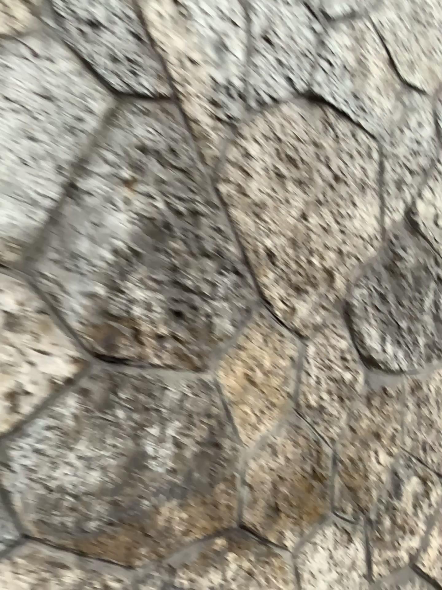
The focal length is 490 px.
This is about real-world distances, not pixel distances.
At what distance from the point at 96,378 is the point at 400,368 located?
2.94ft

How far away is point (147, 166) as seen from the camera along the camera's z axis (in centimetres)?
110

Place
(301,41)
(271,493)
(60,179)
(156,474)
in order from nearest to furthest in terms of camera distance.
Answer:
1. (60,179)
2. (156,474)
3. (271,493)
4. (301,41)

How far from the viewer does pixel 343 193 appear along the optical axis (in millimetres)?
1373

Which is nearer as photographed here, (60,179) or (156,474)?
(60,179)

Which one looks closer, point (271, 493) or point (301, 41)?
point (271, 493)

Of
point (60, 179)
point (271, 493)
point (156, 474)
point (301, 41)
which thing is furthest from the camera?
point (301, 41)

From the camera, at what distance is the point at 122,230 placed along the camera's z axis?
1073 millimetres

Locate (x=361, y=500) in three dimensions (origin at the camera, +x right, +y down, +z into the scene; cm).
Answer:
(39, 59, 138)

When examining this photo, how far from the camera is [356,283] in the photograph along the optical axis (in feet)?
4.56

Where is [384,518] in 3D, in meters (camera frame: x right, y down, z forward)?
(0.47, 0.66, 1.41)

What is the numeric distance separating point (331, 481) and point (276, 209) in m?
0.74

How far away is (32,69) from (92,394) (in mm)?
674

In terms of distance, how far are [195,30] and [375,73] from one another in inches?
22.7

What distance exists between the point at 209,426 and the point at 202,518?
21cm

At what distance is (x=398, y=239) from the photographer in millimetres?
1465

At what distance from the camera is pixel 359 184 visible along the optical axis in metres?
1.40

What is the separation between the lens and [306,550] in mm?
1279

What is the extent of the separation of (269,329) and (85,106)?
0.67 metres

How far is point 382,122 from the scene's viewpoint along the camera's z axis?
1448 millimetres

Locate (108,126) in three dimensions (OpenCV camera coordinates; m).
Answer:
(-0.24, -0.35, 1.06)

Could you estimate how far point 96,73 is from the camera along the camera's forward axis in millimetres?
1053
